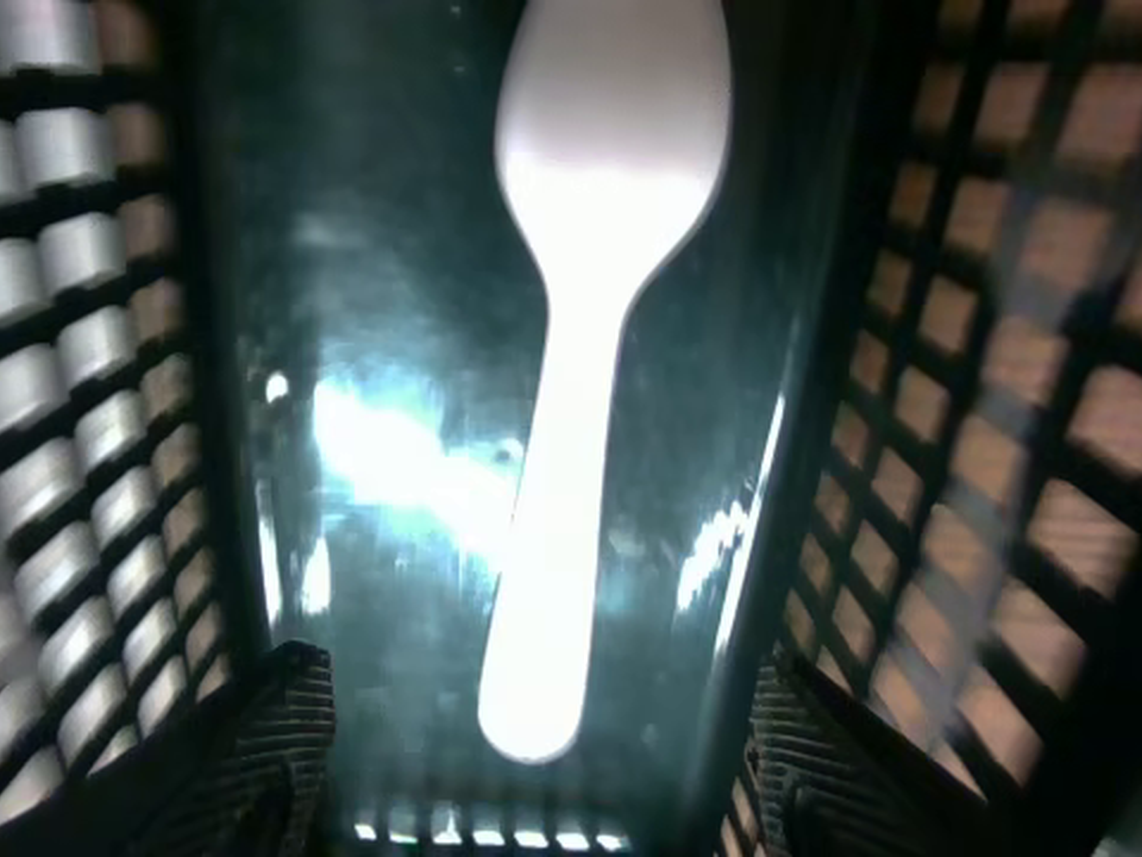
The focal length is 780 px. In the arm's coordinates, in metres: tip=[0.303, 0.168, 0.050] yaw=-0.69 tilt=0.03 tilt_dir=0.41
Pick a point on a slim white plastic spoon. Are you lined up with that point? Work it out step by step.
Slim white plastic spoon: pixel (617, 84)
Where the gripper would land: (535, 493)
Error right in the picture ≈ 0.012 m
Error up in the picture ≈ 0.071 m
Picture right, in the arm's axes = (cos(yaw), sin(yaw)) = (cos(-0.69), sin(-0.69)) = (0.771, -0.637)
Picture up, in the arm's axes = (-sin(yaw), cos(yaw)) = (0.637, 0.771)
Move = error right × picture right + error up × picture up = 0.012 × (0.771, -0.637) + 0.071 × (0.637, 0.771) = (0.054, 0.047) m
Goal = tip + move = (0.303, 0.168) + (0.054, 0.047) = (0.357, 0.215) m
Distance to move = √(0.054² + 0.047²) = 0.072 m
Lined up (within 0.02 m)? 0.072 ≥ 0.02, so no
